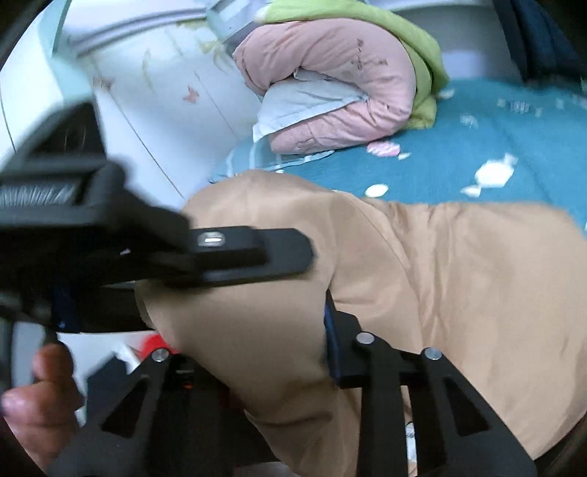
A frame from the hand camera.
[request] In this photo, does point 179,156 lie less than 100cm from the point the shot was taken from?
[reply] Yes.
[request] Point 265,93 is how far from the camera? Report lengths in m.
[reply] 0.703m.
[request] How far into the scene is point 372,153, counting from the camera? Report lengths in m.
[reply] 0.491m.
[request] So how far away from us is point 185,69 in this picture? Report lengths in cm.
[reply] 68.5cm.
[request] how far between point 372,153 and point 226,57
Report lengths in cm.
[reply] 99.8cm.
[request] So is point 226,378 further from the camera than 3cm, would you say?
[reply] Yes.
